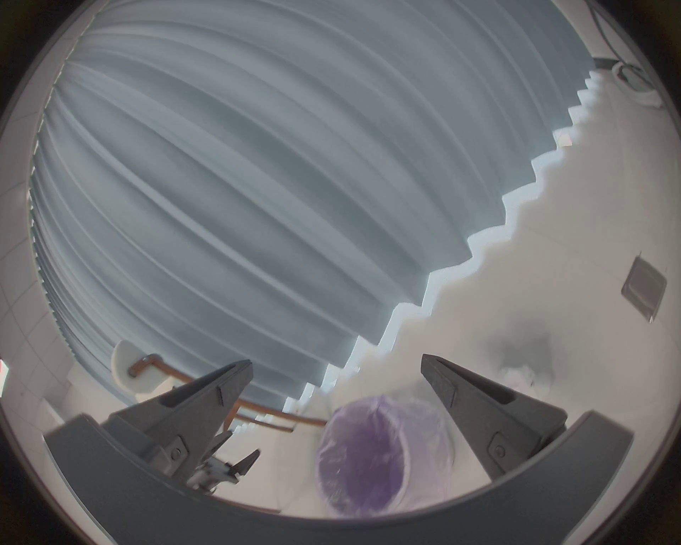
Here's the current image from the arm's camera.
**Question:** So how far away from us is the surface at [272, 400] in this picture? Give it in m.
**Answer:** Somewhere near 0.831 m.

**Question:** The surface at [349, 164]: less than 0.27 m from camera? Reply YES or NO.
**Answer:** NO

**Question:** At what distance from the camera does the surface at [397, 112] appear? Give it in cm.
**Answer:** The surface at [397, 112] sits about 32.8 cm away.

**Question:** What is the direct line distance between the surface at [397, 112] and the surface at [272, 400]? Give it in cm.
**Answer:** About 126.0 cm, straight-line.

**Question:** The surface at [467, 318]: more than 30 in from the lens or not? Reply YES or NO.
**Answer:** NO

